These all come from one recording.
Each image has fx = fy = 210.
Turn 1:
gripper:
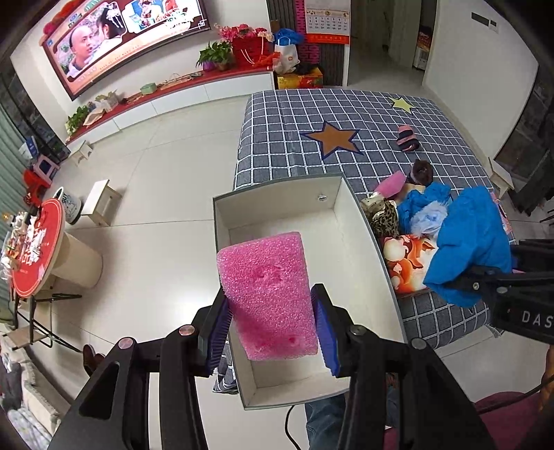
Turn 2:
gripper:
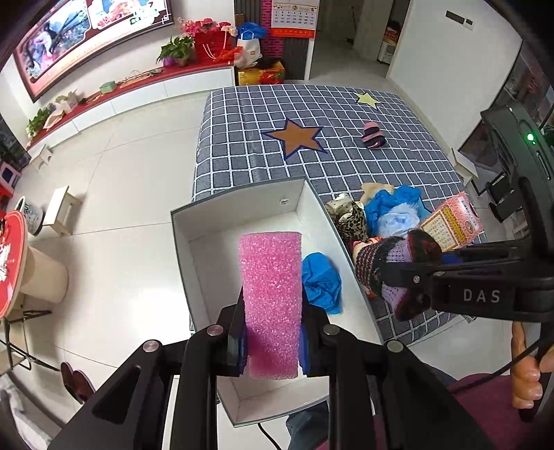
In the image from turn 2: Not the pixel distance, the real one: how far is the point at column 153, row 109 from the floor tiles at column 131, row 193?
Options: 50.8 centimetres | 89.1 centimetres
89.1 centimetres
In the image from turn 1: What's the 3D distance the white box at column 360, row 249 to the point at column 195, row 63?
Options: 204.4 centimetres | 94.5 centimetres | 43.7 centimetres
204.4 centimetres
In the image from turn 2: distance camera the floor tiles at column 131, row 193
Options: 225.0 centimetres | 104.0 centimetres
104.0 centimetres
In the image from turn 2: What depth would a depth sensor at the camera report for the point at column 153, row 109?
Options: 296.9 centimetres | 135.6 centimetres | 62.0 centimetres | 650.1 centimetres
135.6 centimetres
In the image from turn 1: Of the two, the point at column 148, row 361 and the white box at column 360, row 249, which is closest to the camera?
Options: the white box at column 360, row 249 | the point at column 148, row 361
the point at column 148, row 361
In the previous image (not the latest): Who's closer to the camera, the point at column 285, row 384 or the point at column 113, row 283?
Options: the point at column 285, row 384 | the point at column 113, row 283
the point at column 285, row 384
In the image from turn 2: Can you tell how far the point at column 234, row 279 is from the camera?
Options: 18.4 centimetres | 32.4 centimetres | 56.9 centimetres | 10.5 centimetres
32.4 centimetres
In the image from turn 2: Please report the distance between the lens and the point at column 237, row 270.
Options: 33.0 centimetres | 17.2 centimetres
33.0 centimetres
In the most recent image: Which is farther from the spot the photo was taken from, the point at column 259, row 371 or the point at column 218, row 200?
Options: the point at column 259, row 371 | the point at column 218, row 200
the point at column 218, row 200
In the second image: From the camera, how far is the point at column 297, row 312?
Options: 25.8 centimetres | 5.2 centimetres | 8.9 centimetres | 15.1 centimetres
8.9 centimetres
